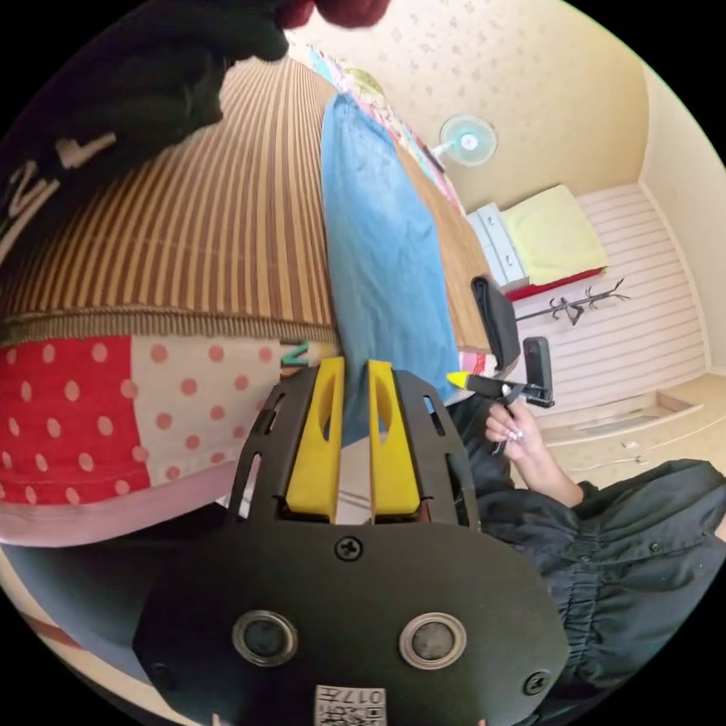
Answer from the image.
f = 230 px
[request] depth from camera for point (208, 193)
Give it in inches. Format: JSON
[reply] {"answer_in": 5.8}
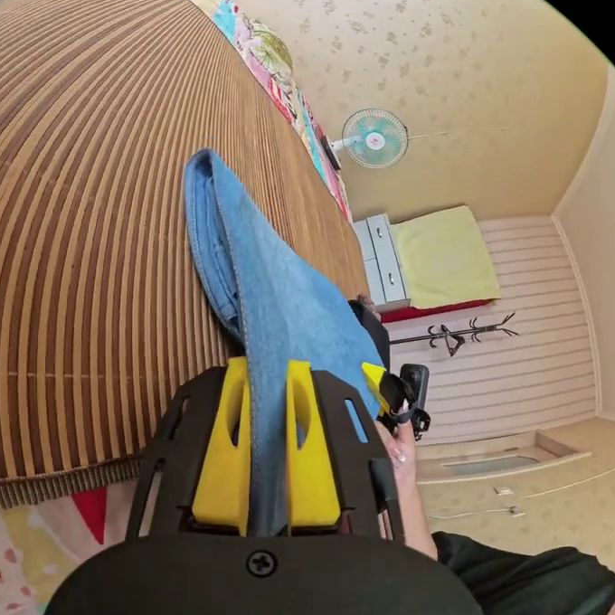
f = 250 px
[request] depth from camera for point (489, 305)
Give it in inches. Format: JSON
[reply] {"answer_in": 103.9}
